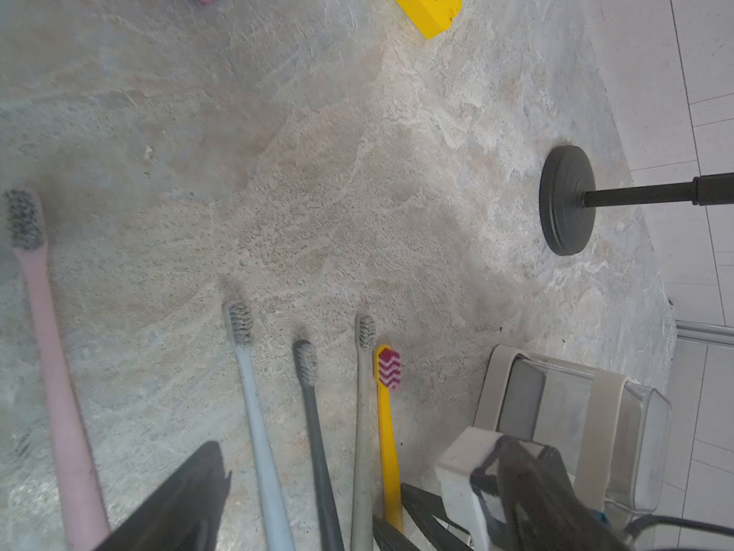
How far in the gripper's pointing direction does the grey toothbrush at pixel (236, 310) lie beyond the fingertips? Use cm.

About 7.0 centimetres.

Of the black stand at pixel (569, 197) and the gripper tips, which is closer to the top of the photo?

The black stand at pixel (569, 197) is nearer the top of the photo than the gripper tips.

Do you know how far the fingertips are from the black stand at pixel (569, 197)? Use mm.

362 millimetres away.

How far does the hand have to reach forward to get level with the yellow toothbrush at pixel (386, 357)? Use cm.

10.4 centimetres forward.

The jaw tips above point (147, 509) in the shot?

Yes.

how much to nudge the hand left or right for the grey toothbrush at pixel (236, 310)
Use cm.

Estimate: 5.8 centimetres to the left.

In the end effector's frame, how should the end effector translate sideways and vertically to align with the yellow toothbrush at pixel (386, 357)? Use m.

You'd move 0.014 metres to the right and 0.065 metres down.

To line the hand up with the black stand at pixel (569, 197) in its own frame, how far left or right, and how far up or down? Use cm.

In the gripper frame, pointing the fingers straight at the black stand at pixel (569, 197) calls for a shift of 21.5 centimetres to the right and 3.1 centimetres down.

